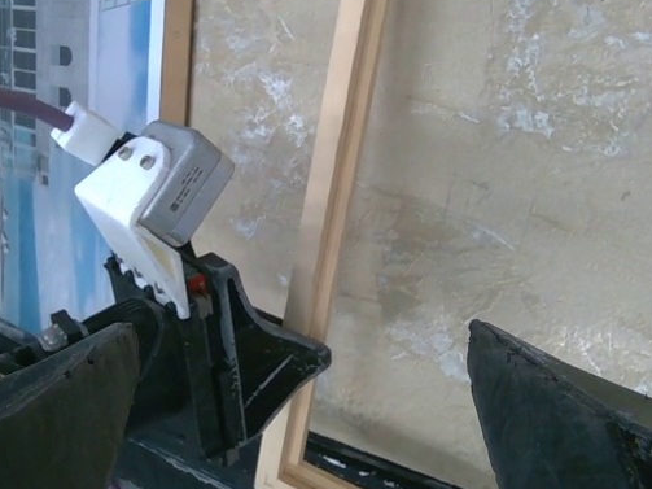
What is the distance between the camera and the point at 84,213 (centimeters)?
It's roughly 49.3 centimeters from the lens.
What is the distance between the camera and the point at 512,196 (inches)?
The point at 512,196 sits about 12.2 inches away.
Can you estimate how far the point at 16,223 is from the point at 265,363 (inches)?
About 15.2 inches.
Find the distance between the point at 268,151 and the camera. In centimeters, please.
The point at 268,151 sits about 38.5 centimeters away.
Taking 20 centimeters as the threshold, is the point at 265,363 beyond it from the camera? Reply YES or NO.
YES.
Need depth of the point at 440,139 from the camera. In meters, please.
0.324 meters from the camera.
